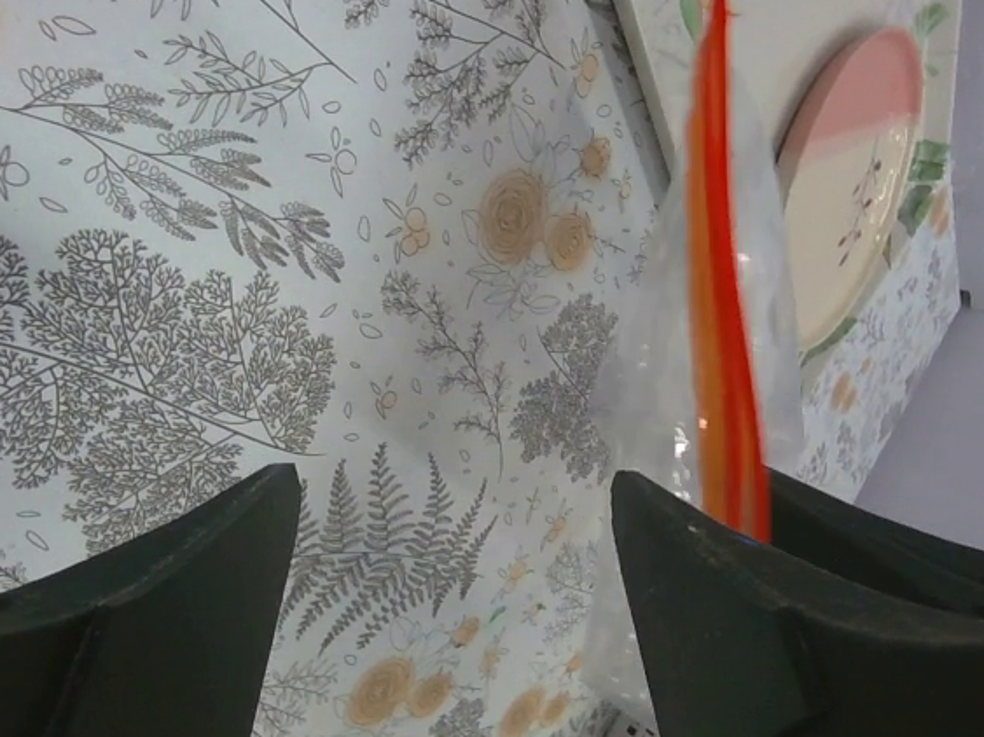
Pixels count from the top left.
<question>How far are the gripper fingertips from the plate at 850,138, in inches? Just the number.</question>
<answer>16.8</answer>
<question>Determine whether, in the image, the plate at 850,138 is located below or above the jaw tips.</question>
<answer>above</answer>
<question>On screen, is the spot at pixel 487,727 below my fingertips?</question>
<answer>yes</answer>
